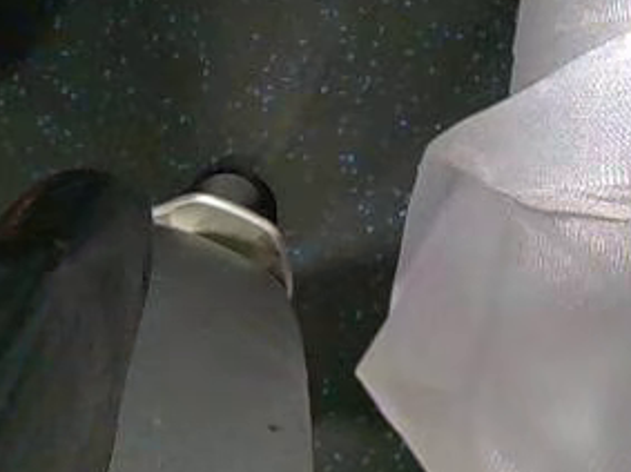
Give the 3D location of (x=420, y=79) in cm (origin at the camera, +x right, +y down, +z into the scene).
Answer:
(7.4, -11.1, 62.7)

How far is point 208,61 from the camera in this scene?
62.5 centimetres

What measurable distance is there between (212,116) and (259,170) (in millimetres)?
50

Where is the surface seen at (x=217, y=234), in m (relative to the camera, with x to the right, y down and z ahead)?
(-0.032, -0.001, 0.294)

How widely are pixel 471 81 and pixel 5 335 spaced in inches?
23.15

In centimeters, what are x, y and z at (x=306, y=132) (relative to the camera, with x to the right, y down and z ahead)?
(-0.6, -7.4, 63.3)

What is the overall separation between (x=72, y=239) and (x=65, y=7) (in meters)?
0.587

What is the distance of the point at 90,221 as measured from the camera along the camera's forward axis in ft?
0.272

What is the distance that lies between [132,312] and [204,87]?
0.547 metres

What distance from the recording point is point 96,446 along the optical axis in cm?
8.4

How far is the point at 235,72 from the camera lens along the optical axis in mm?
626

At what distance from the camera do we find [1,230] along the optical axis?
7.8 cm

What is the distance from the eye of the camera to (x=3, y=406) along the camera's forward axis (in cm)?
6.3

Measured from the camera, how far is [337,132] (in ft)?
2.078

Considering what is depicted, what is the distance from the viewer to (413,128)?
0.633 metres

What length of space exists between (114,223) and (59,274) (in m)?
0.016

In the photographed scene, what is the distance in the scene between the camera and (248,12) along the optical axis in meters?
0.620
